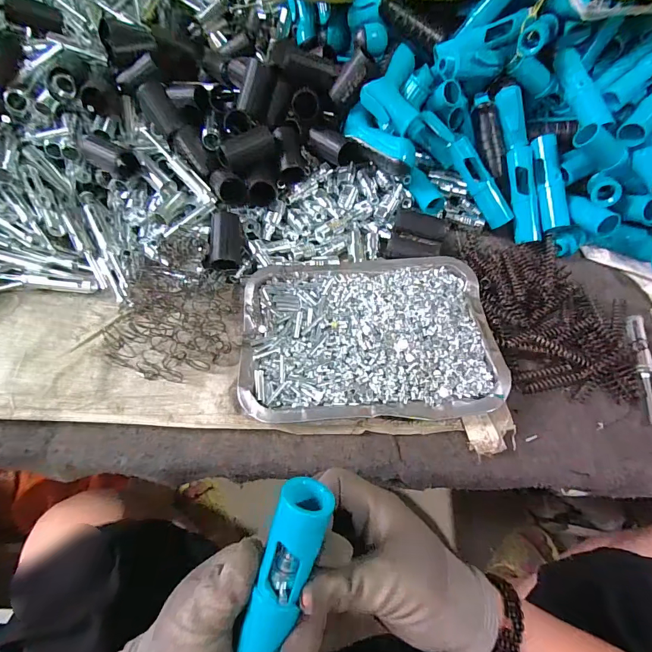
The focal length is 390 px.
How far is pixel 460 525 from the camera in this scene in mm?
851

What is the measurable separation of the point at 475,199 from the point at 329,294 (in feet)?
0.812

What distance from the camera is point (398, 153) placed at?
474 millimetres

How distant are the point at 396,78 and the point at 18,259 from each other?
1.641 feet

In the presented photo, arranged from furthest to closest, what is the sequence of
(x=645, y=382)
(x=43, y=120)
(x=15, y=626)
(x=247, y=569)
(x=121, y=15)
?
1. (x=121, y=15)
2. (x=43, y=120)
3. (x=645, y=382)
4. (x=15, y=626)
5. (x=247, y=569)

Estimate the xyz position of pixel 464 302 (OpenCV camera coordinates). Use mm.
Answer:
(151, -25, 419)

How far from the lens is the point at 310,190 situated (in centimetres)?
49.4

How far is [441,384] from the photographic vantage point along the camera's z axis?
14.33 inches

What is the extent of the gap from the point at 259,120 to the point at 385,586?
1.667 ft

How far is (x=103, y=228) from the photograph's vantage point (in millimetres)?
456

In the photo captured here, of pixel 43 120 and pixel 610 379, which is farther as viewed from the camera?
pixel 43 120

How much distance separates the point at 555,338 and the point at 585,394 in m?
0.062

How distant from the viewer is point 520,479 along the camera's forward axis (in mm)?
346

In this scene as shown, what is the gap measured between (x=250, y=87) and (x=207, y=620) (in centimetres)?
53.3

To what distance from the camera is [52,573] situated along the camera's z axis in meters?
0.349

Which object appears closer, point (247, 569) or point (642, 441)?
point (247, 569)

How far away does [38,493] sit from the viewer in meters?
0.627

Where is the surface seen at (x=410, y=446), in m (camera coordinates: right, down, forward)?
(0.077, 0.111, 0.355)

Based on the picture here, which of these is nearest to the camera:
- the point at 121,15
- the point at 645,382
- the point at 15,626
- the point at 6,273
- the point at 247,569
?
the point at 247,569

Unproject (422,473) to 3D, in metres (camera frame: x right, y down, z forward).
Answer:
(0.085, 0.131, 0.344)

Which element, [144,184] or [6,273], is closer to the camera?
[6,273]

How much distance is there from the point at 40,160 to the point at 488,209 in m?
0.570

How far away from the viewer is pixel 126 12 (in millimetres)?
598
